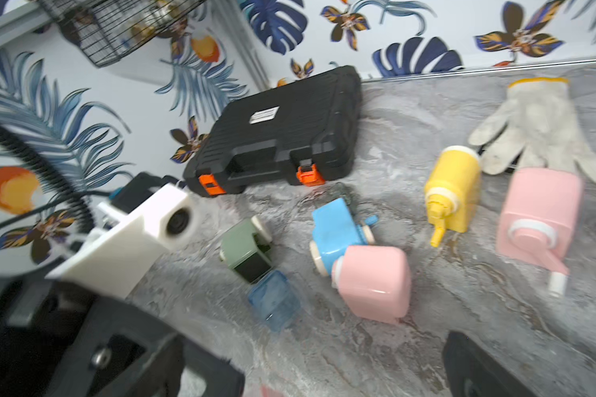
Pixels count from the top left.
I'm aiming for the pink sharpener at (540,210): left or right from here?

Right.

